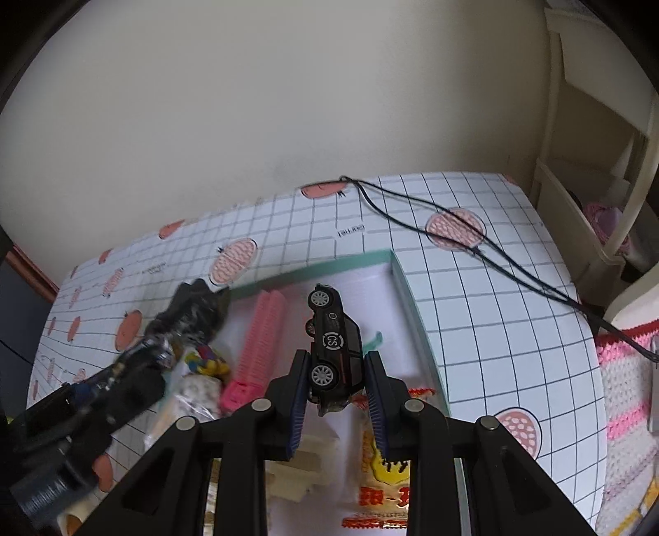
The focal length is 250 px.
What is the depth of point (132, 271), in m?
0.353
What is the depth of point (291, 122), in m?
0.300
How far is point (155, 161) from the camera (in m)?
0.328
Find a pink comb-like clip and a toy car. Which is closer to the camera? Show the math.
Pink comb-like clip: pixel (248, 386), depth ≈ 17.1 cm
Toy car: pixel (337, 365), depth ≈ 11.4 cm
Comparison: 11.4 < 17.1
Closer: toy car
